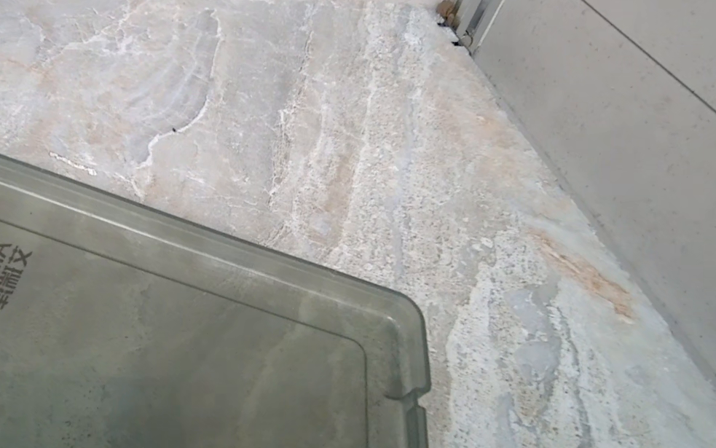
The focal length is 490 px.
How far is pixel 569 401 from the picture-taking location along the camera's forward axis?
23.4 centimetres

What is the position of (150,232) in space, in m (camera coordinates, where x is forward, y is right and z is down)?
(0.206, -0.094, 0.004)

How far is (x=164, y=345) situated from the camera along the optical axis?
0.577ft

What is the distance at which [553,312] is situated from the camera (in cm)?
26.5

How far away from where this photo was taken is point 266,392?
0.181 m

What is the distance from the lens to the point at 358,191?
10.80 inches

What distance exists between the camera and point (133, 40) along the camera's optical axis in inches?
11.77

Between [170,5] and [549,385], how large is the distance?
12.59 inches

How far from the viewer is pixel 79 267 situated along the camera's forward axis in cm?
18.3

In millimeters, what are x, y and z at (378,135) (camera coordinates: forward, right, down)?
(315, 8, -50)

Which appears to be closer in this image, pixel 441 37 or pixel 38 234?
pixel 38 234

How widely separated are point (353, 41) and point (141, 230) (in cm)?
23.8

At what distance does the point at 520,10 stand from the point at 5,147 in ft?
1.295

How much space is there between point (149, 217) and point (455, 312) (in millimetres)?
143

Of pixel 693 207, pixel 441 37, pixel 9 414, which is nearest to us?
pixel 9 414

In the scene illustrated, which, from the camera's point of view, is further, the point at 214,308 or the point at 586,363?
the point at 586,363

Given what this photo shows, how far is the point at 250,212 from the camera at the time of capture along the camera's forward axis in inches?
9.37

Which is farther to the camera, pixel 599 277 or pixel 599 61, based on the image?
pixel 599 61

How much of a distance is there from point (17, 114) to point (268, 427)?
0.658ft

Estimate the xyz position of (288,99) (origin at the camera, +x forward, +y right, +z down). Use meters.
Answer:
(0.311, -0.046, -0.073)

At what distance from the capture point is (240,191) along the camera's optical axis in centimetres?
24.5

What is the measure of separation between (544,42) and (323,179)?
0.237 m

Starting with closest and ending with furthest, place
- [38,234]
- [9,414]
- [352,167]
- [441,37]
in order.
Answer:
[9,414], [38,234], [352,167], [441,37]
